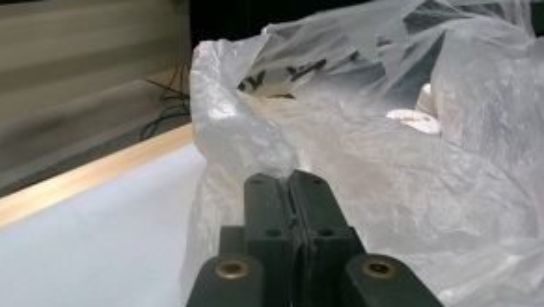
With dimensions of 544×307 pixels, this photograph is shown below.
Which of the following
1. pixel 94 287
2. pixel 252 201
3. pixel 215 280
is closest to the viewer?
pixel 215 280

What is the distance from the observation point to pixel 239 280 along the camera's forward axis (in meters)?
0.07

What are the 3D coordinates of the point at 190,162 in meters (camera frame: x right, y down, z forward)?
(-0.095, 0.011, 0.468)

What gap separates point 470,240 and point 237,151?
0.329 ft

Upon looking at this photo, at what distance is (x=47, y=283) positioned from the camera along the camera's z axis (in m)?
0.30

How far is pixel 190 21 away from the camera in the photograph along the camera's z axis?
4.947ft

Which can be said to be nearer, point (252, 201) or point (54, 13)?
point (252, 201)

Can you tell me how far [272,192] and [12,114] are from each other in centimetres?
161.5

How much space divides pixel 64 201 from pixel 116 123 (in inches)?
70.32

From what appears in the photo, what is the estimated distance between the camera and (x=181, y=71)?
2327 mm

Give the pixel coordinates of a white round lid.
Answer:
(412,121)

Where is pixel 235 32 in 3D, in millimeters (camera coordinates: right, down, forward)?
(-149, -485, 1652)

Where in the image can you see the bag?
(446, 186)

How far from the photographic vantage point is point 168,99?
2428 millimetres

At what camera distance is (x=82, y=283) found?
11.99 inches

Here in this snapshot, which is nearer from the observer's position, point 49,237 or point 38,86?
point 49,237

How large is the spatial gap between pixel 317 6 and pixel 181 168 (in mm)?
1258

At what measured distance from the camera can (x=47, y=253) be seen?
12.80 inches

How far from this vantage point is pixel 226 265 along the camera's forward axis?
7.2 centimetres
